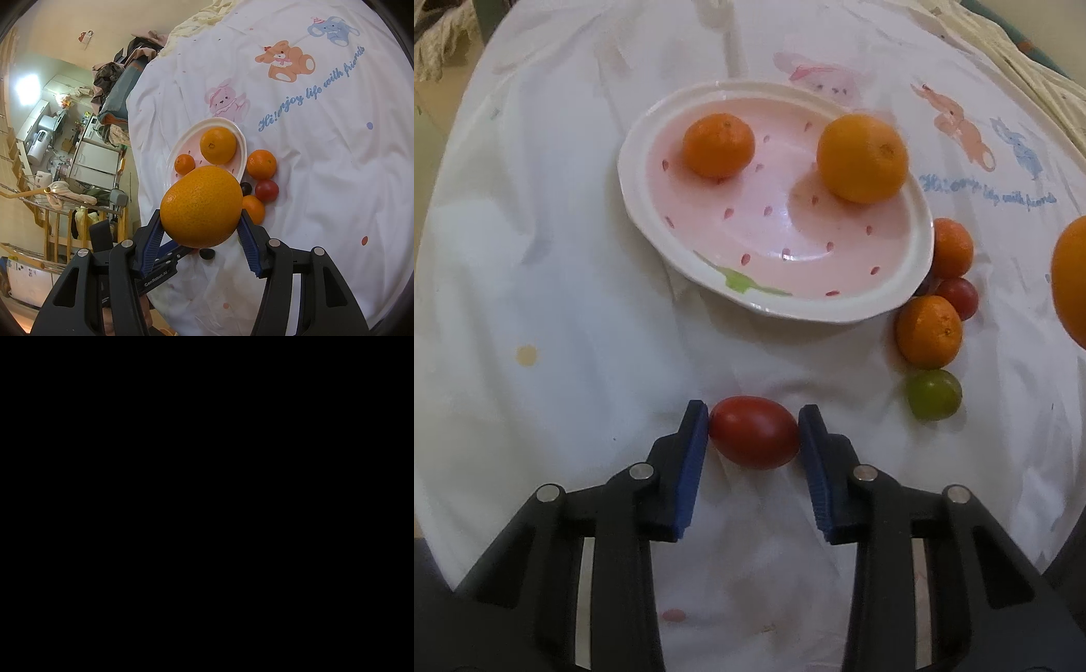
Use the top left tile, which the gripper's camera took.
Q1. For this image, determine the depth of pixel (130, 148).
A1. About 2309 mm

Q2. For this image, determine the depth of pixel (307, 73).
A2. About 184 mm

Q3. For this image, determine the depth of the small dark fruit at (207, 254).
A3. About 228 mm

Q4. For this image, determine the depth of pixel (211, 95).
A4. About 353 mm

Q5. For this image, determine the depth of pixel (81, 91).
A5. About 2058 mm

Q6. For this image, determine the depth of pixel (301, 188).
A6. About 168 mm

